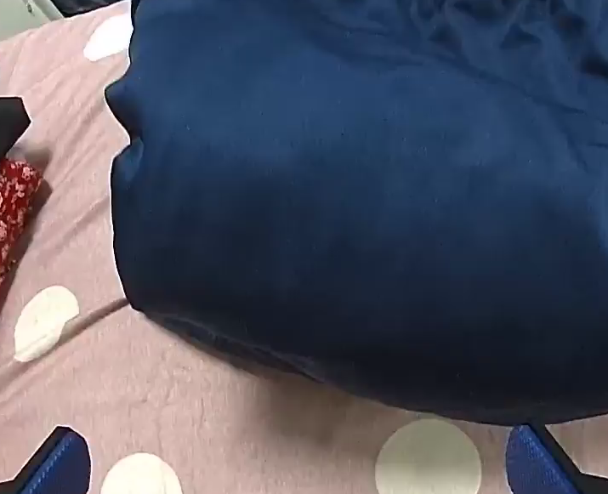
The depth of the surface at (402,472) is 31 cm.
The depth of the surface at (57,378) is 39 cm.
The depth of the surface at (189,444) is 35 cm.
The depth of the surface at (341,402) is 34 cm.
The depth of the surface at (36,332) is 40 cm.
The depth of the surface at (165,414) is 36 cm.
